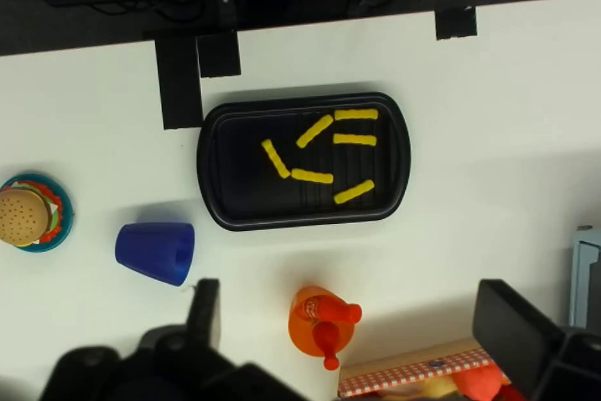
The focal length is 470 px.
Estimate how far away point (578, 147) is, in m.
0.600
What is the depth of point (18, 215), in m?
0.539
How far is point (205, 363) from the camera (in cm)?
10.7
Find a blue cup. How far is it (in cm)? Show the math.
Pixel: (156, 244)
Edges: (118, 233), (192, 258)
Size in pixels = √((192 - 118)² + (258 - 233)²) = 78 px
Physical size ≈ 9.5 cm
Depth = focal length · physical size / size in pixels = 470 · 9.5 / 78 = 57.2 cm
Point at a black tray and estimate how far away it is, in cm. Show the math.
Pixel: (256, 201)
Edges: (197, 170), (409, 153)
Size in pixels = √((409 - 197)² + (170 - 153)²) = 213 px
Physical size ≈ 25.8 cm
Depth = focal length · physical size / size in pixels = 470 · 25.8 / 213 = 56.9 cm
